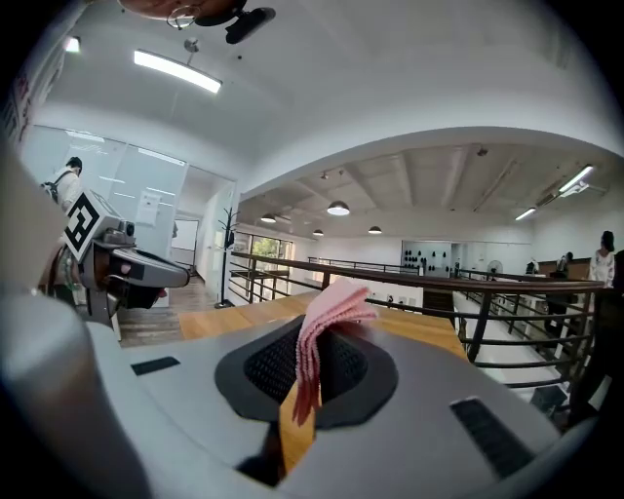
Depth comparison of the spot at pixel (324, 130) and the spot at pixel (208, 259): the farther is the spot at pixel (208, 259).
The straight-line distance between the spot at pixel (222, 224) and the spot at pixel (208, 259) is 1.05 meters.
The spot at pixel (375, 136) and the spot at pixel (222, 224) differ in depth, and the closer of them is the spot at pixel (375, 136).
